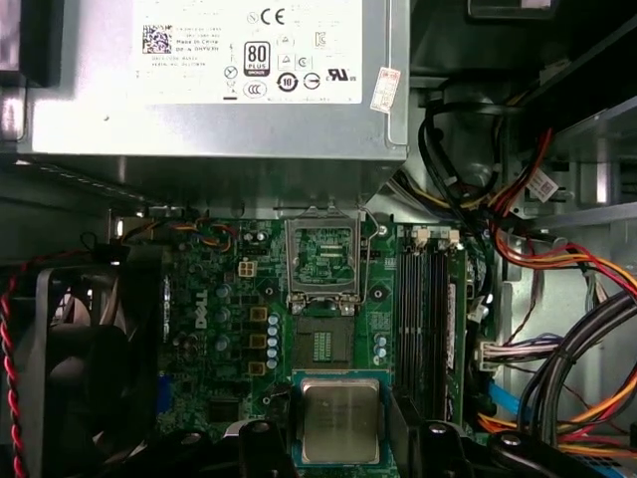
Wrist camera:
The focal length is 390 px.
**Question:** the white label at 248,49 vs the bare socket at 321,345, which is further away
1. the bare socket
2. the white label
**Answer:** 1

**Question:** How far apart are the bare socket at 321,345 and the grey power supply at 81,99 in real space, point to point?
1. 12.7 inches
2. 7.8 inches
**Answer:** 2

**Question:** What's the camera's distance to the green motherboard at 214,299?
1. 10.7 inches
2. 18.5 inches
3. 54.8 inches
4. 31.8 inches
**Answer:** 1

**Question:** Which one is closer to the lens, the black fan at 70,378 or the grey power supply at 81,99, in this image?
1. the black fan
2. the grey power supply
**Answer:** 2

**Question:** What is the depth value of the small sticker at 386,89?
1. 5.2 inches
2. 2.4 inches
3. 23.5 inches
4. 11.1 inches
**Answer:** 1

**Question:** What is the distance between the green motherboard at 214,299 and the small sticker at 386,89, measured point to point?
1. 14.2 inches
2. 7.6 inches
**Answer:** 2

